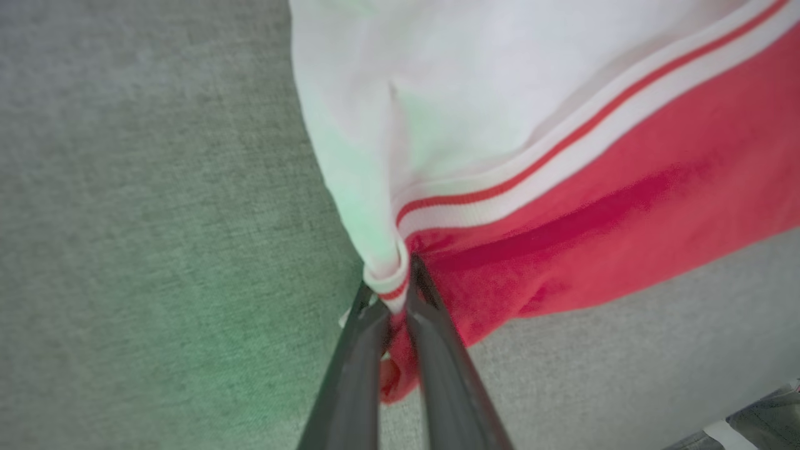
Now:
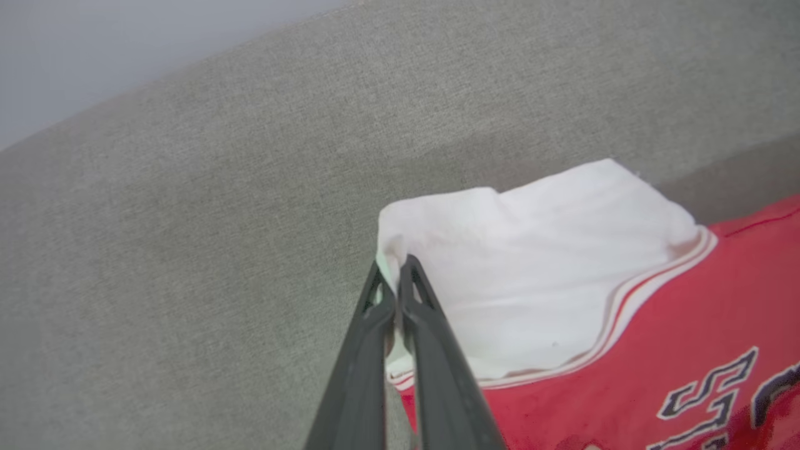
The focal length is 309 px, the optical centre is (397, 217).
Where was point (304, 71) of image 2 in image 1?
out of view
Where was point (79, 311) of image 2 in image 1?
out of view
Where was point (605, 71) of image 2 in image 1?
out of view
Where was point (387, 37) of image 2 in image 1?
out of view
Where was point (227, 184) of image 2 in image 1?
out of view
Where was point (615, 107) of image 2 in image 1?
out of view
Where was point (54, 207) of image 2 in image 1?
out of view
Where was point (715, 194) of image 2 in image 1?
out of view
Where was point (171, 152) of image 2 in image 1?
out of view
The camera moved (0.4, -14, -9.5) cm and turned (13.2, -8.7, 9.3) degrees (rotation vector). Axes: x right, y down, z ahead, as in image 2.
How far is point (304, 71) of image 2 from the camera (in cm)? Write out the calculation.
Match in image 1: out of view, so can't triangulate
Depth by eye ≈ 20.8 cm
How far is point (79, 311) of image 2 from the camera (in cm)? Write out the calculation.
Match in image 1: out of view, so can't triangulate
Depth by eye ≈ 18.7 cm
